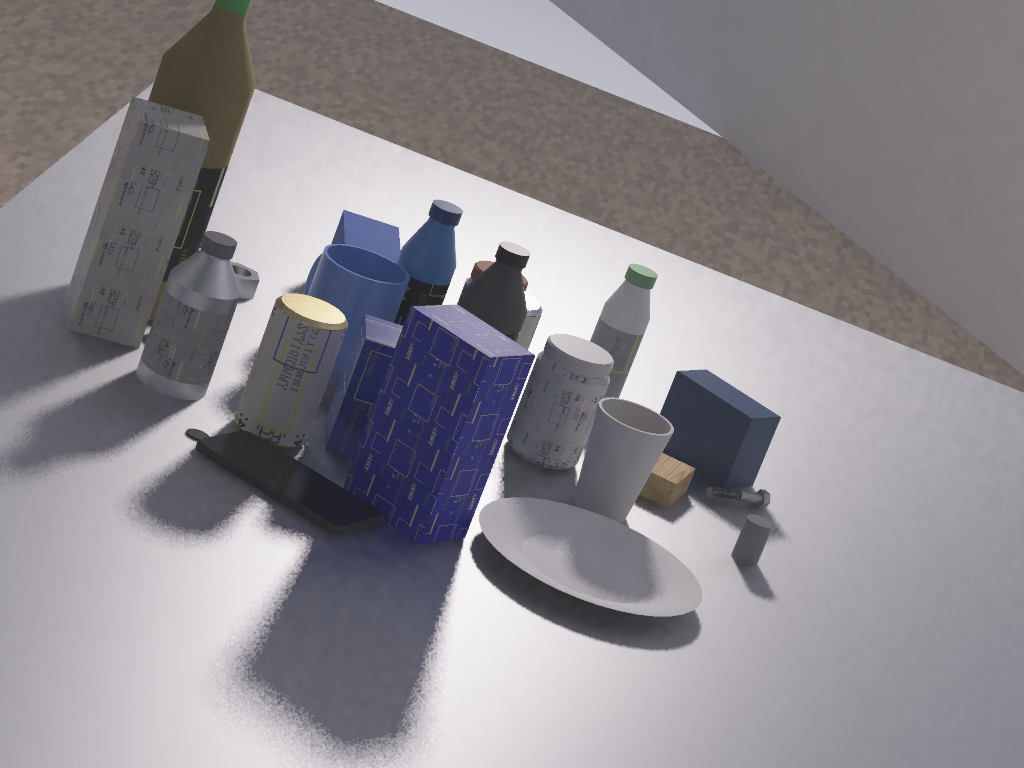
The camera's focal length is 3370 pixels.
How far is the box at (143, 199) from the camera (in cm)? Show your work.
Actual size ≈ 21.6 cm
Edges: (98, 337), (174, 108)
Size in pixels = √((174 - 98)² + (337 - 108)²) = 241 px
Distance from the camera = focal length × actual size / size in pixels = 3370 × 21.6 / 241 = 302.0 cm
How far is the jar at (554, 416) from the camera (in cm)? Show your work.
Actual size ≈ 12.3 cm
Edges: (536, 464), (584, 340)
Size in pixels = √((584 - 536)² + (464 - 340)²) = 133 px
Distance from the camera = focal length × actual size / size in pixels = 3370 × 12.3 / 133 = 311.7 cm
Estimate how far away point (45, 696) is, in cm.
234.4
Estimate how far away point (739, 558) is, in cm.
305.6
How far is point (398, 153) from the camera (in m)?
3.875
